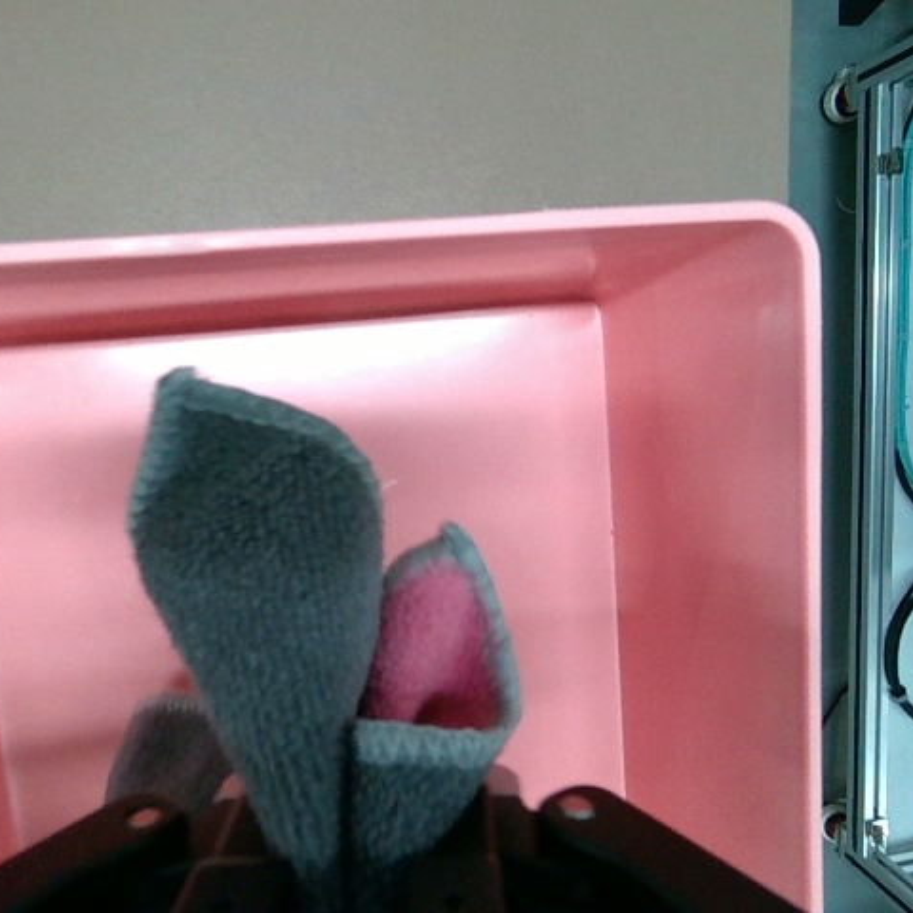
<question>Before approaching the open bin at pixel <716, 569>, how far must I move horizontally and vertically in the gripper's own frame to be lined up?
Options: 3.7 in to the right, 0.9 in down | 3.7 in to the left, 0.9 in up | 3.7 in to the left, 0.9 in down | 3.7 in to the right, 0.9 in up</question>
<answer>3.7 in to the right, 0.9 in up</answer>
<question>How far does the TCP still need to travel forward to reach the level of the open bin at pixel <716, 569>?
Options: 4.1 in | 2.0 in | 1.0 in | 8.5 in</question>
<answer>2.0 in</answer>
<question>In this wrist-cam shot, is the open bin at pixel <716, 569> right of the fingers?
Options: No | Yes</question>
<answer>Yes</answer>
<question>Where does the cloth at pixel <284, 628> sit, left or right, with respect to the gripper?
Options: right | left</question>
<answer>left</answer>
